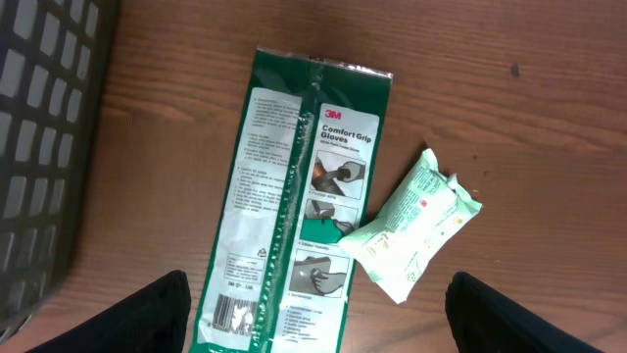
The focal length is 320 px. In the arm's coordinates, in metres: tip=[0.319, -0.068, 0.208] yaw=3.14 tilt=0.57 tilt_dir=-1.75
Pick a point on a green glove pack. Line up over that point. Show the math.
Green glove pack: pixel (272, 307)
Where the gripper would land: (289, 235)
Error right in the picture ~ -0.014 m
Error up in the picture ~ -0.062 m
Picture right, in the arm's axes = (cos(yaw), sin(yaw)) = (cos(3.14), sin(3.14)) = (-1.000, 0.002)
Picture up, in the arm's axes = (-sin(yaw), cos(yaw)) = (-0.002, -1.000)
Move = error right * picture right + error up * picture up = -0.014 * (-1.000, 0.002) + (-0.062) * (-0.002, -1.000) = (0.014, 0.062) m
Goal = tip + move = (0.319, -0.068) + (0.014, 0.062) = (0.333, -0.006) m
Distance to move = sqrt(0.014**2 + 0.062**2) = 0.064 m
Lined up to begin with (within 0.02 m)? 0.064 >= 0.02, so no
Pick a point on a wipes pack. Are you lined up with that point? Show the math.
Wipes pack: pixel (429, 207)
Where the gripper would land: (289, 235)
Error right in the picture ~ 0.124 m
Error up in the picture ~ 0.027 m
Picture right, in the arm's axes = (cos(yaw), sin(yaw)) = (cos(3.14), sin(3.14)) = (-1.000, 0.002)
Picture up, in the arm's axes = (-sin(yaw), cos(yaw)) = (-0.002, -1.000)
Move = error right * picture right + error up * picture up = 0.124 * (-1.000, 0.002) + 0.027 * (-0.002, -1.000) = (-0.124, -0.027) m
Goal = tip + move = (0.319, -0.068) + (-0.124, -0.027) = (0.195, -0.095) m
Distance to move = sqrt((-0.124)**2 + (-0.027)**2) = 0.127 m
Lined up (within 0.02 m)? 0.127 >= 0.02, so no
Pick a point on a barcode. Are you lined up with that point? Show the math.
Barcode: pixel (233, 314)
Where the gripper would land: (289, 235)
Error right in the picture ~ -0.048 m
Error up in the picture ~ -0.068 m
Picture right, in the arm's axes = (cos(yaw), sin(yaw)) = (cos(3.14), sin(3.14)) = (-1.000, 0.002)
Picture up, in the arm's axes = (-sin(yaw), cos(yaw)) = (-0.002, -1.000)
Move = error right * picture right + error up * picture up = -0.048 * (-1.000, 0.002) + (-0.068) * (-0.002, -1.000) = (0.048, 0.068) m
Goal = tip + move = (0.319, -0.068) + (0.048, 0.068) = (0.367, 0.000) m
Distance to move = sqrt(0.048**2 + 0.068**2) = 0.083 m
Lined up (within 0.02 m)? 0.083 >= 0.02, so no
